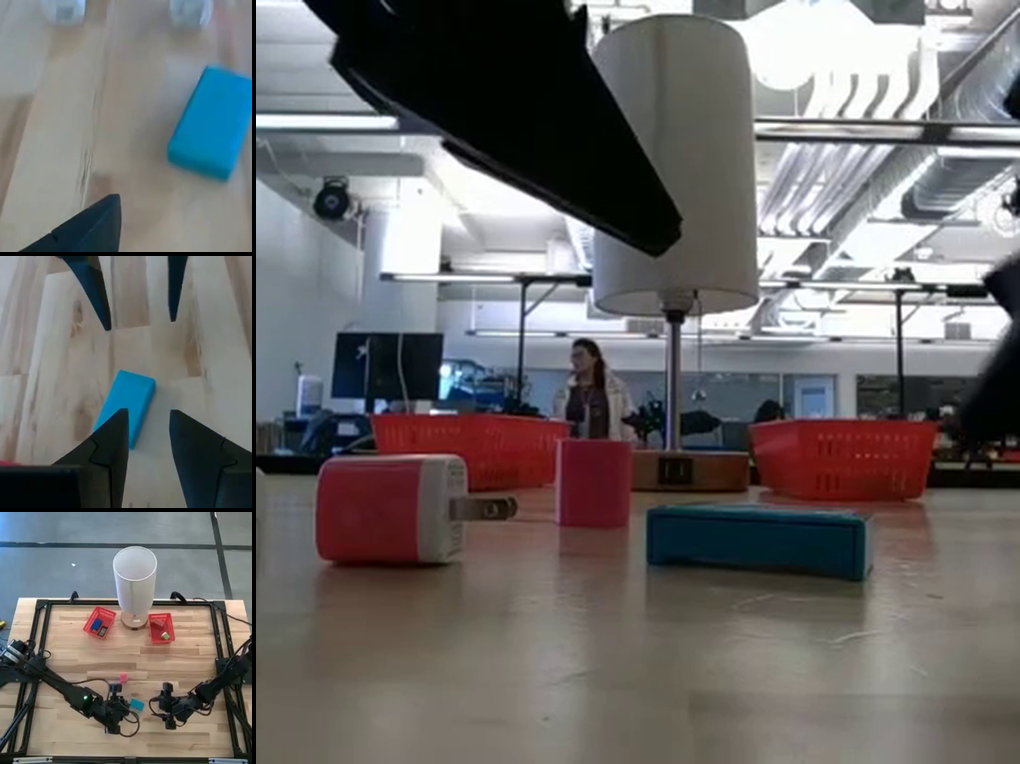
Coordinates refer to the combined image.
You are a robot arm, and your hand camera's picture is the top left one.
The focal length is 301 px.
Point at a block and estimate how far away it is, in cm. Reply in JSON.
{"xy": [216, 120], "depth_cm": 15.9}
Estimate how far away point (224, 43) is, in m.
0.212
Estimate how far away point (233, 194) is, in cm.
15.5
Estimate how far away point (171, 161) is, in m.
0.161
